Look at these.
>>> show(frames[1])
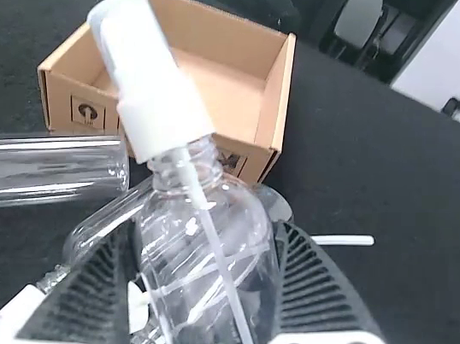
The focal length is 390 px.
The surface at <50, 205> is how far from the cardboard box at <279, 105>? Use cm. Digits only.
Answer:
15.8
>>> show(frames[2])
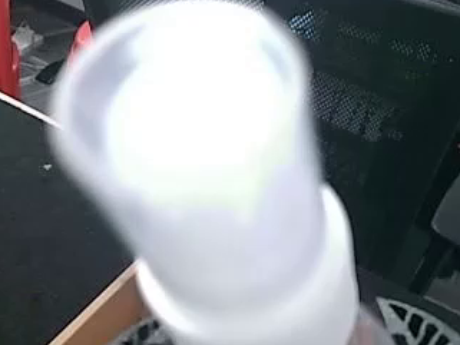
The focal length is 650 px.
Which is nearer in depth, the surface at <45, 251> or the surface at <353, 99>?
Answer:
surface at <45, 251>
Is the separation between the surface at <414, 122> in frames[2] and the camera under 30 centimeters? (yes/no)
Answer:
no
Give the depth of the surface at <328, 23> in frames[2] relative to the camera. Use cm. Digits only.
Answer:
64.3
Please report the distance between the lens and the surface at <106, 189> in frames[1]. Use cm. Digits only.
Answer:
21.9
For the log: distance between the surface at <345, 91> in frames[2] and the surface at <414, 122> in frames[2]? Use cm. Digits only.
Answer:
8.1
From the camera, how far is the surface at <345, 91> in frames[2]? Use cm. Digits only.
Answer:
68.3
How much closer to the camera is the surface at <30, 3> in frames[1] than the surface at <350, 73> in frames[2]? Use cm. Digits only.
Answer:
31.2
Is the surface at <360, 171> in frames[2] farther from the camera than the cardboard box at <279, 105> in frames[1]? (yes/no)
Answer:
yes
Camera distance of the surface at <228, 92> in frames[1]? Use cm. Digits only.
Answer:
35.6
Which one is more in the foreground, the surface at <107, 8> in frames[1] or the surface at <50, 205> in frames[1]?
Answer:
surface at <107, 8> in frames[1]
